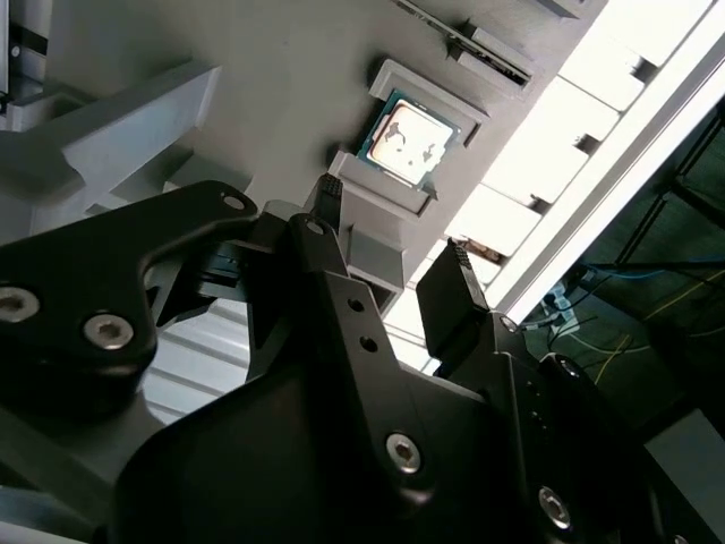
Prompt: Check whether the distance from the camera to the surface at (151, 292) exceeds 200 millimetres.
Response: nope

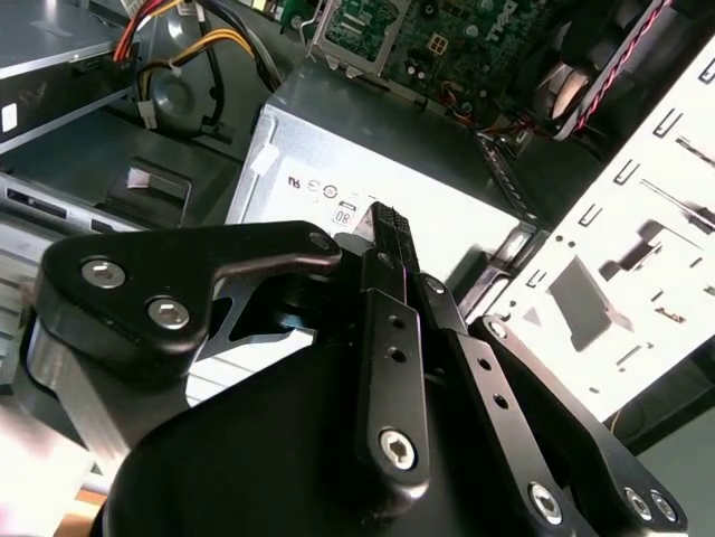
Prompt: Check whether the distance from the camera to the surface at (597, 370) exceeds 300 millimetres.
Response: yep

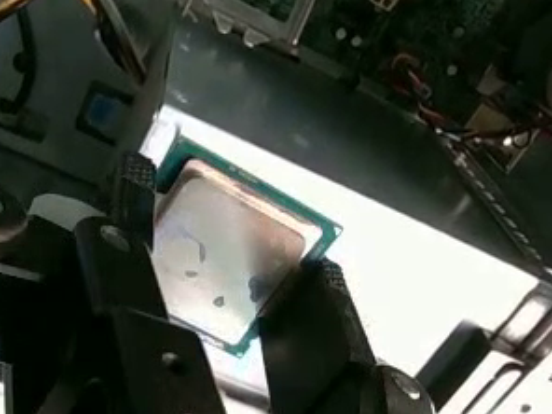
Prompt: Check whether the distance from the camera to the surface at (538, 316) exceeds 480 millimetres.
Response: nope

